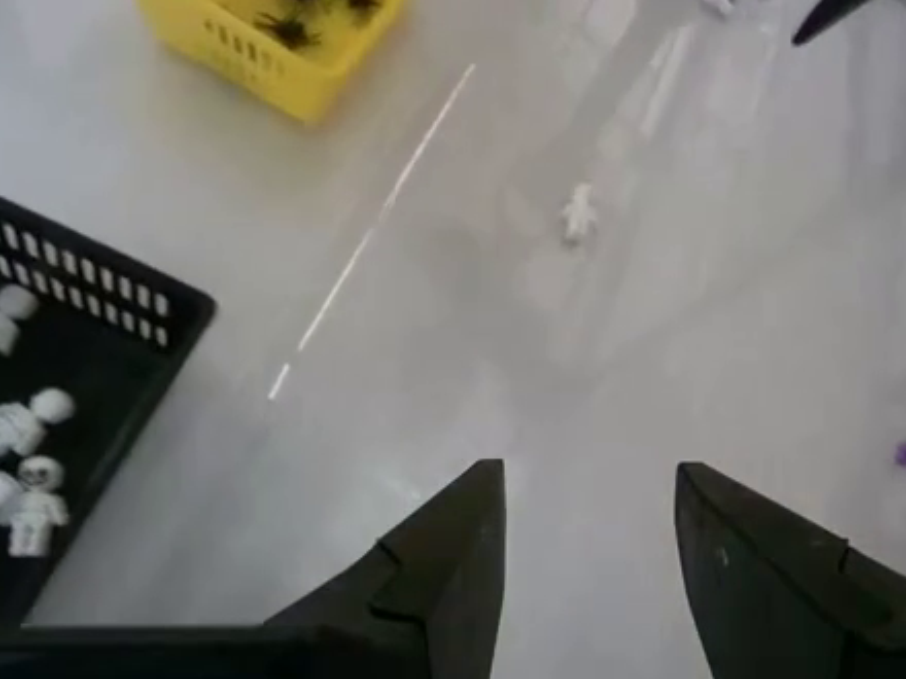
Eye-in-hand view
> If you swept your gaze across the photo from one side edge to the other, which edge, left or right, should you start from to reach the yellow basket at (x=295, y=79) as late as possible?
right
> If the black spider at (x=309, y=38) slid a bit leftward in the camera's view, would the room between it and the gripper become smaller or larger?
larger
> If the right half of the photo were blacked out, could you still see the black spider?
yes
